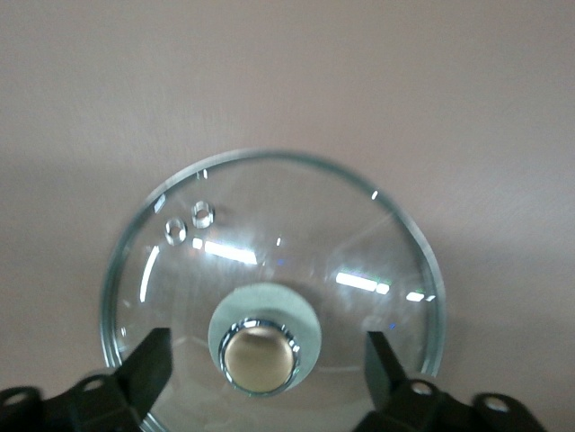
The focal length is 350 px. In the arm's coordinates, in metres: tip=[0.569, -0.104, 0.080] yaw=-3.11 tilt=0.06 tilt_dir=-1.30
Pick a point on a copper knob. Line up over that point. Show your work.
Copper knob: at (260, 358)
Spot straight below the gripper: (271, 337)
Offset right in the image ≈ -0.005 m
Offset up in the image ≈ -0.011 m
Image right, in the arm's axes = (cos(yaw), sin(yaw)) = (cos(-3.11), sin(-3.11)) = (-1.000, -0.032)
Image up, in the arm's axes = (-sin(yaw), cos(yaw)) = (0.032, -1.000)
Move = offset right × image right + offset up × image up = -0.005 × (-1.000, -0.032) + (-0.011) × (0.032, -1.000) = (0.005, 0.011) m
New position = tip + move = (0.569, -0.104) + (0.005, 0.011) = (0.574, -0.093) m
Distance to move = √(0.005² + 0.011²) = 0.012 m
Lined up already (within 0.02 m)? 0.012 < 0.02, so yes
